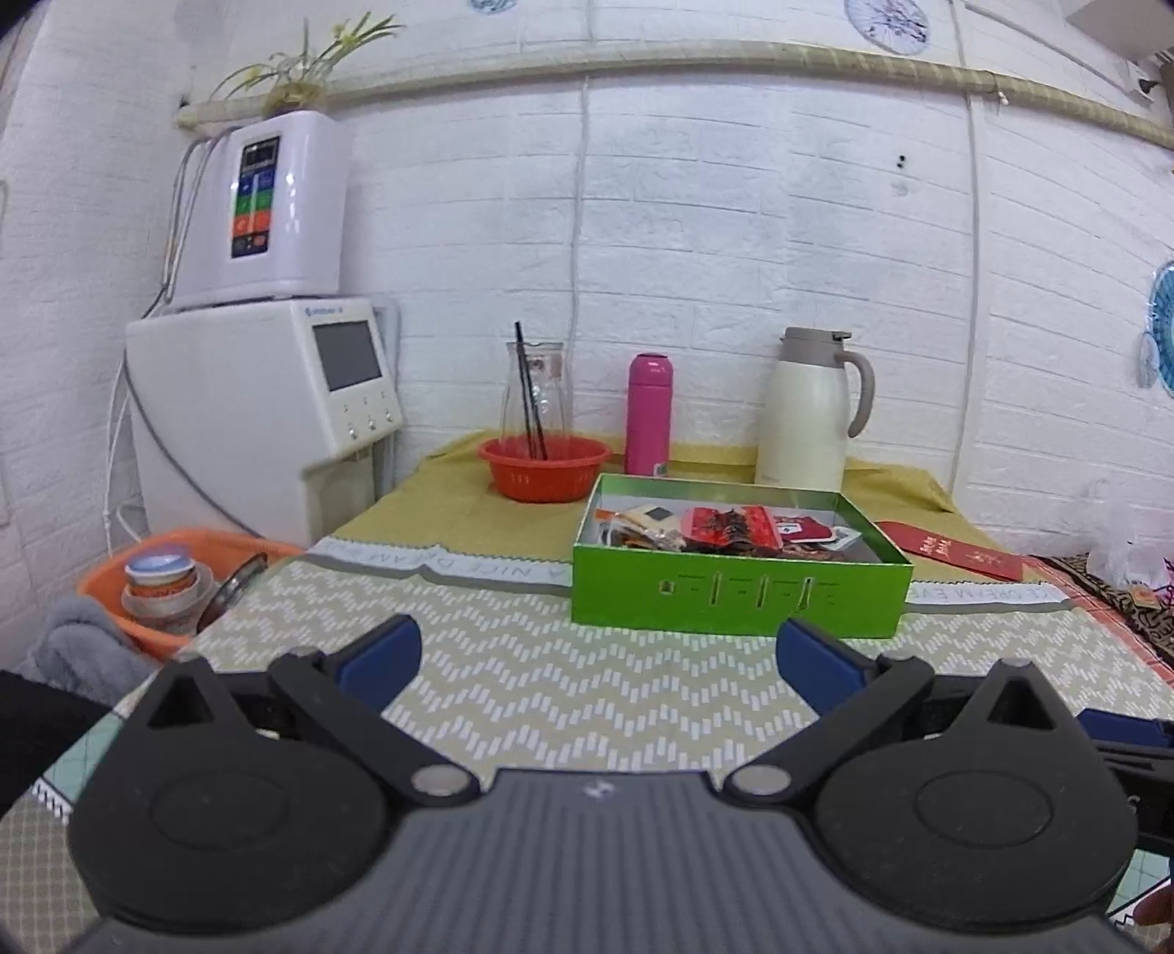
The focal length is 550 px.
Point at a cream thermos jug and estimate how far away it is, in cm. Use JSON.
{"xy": [805, 435], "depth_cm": 70.8}
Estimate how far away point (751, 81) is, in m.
0.67
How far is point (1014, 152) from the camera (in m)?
0.64
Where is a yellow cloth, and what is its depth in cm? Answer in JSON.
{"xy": [450, 505], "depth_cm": 68.5}
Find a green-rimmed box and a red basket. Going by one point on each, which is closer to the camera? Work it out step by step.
Green-rimmed box: pixel (621, 588), depth ≈ 41.5 cm
Red basket: pixel (564, 478), depth ≈ 69.8 cm
Comparison: 41.5 < 69.8
Closer: green-rimmed box
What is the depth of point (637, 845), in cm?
4.9
